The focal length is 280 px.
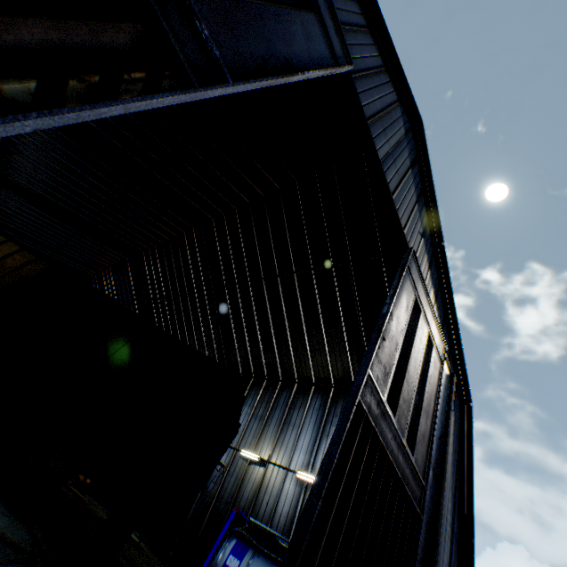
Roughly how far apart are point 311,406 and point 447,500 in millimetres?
8797

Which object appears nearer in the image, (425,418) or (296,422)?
(425,418)

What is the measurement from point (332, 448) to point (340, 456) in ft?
1.13

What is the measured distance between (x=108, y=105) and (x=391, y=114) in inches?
423

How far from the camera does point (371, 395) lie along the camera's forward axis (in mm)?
6142

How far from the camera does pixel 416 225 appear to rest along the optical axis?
11178 millimetres

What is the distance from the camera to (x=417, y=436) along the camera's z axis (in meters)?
7.87

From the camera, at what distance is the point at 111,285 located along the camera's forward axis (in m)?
38.6

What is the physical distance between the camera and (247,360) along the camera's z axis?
886 inches

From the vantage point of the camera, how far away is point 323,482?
4.49 m

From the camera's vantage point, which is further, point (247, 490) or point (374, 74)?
point (247, 490)

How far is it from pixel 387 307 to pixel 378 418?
274 centimetres

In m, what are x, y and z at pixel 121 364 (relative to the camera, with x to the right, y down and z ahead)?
(-4.33, 2.17, 7.61)

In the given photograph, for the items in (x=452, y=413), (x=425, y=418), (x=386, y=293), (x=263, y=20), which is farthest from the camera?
(x=386, y=293)

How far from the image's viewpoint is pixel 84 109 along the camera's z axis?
8.35 feet

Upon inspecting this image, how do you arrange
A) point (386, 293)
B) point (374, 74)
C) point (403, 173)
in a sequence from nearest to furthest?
point (374, 74), point (403, 173), point (386, 293)

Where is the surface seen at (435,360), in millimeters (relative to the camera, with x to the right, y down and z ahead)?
(5427, 2766, 10168)

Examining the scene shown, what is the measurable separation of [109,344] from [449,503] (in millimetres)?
12159

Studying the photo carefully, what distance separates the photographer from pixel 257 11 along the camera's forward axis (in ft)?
15.9

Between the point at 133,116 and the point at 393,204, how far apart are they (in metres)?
15.4

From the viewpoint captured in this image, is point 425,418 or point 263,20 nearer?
point 263,20

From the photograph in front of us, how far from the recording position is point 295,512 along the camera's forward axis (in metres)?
14.0

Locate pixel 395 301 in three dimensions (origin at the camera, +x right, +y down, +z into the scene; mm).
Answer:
(3129, 500, 7951)
